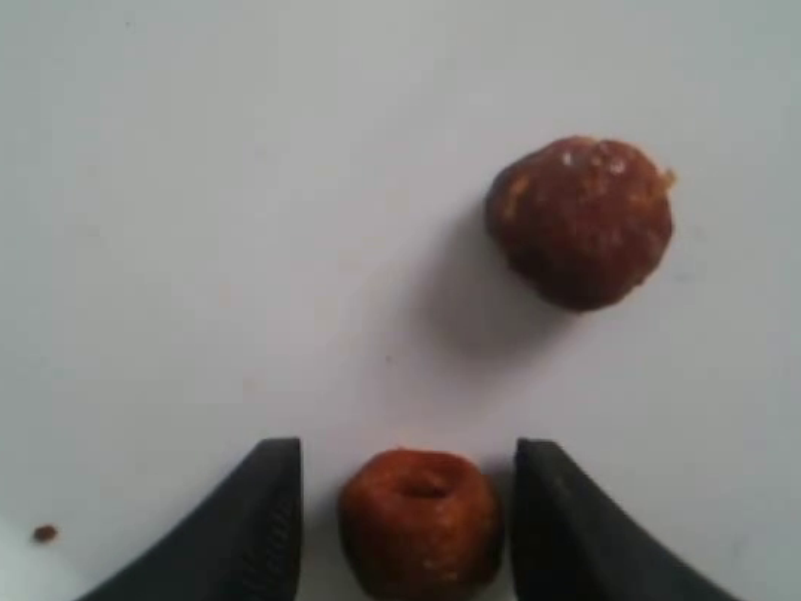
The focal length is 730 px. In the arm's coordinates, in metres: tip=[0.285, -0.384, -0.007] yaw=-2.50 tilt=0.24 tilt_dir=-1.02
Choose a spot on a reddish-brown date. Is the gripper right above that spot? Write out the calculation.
Reddish-brown date: at (423, 530)
Spot straight below the gripper: (416, 492)
Gap right in the image ≈ 0.001 m
Gap up in the image ≈ -0.001 m
Image right, in the arm's axes = (cos(yaw), sin(yaw)) = (cos(-2.50), sin(-2.50)) = (-0.801, -0.598)
Image up, in the arm's axes = (-sin(yaw), cos(yaw)) = (0.598, -0.801)
Move = gap right · image right + gap up · image up = 0.001 · (-0.801, -0.598) + (-0.001) · (0.598, -0.801) = (-0.001, 0.000) m
Goal = tip + move = (0.285, -0.384) + (-0.001, 0.000) = (0.284, -0.384) m
Distance to move = √((-0.001)² + 0.000²) = 0.001 m
Lined up (within 0.02 m)? 0.001 < 0.02, so yes
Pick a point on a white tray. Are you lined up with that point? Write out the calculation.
White tray: at (158, 198)
Spot straight below the gripper: (416, 492)
Gap right in the image ≈ -0.044 m
Gap up in the image ≈ 0.048 m
Image right, in the arm's axes = (cos(yaw), sin(yaw)) = (cos(-2.50), sin(-2.50)) = (-0.801, -0.598)
Image up, in the arm's axes = (-sin(yaw), cos(yaw)) = (0.598, -0.801)
Move = gap right · image right + gap up · image up = -0.044 · (-0.801, -0.598) + 0.048 · (0.598, -0.801) = (0.064, -0.012) m
Goal = tip + move = (0.285, -0.384) + (0.064, -0.012) = (0.349, -0.396) m
Distance to move = √(0.064² + (-0.012)²) = 0.065 m
Lined up (within 0.02 m)? 0.065 ≥ 0.02, so no
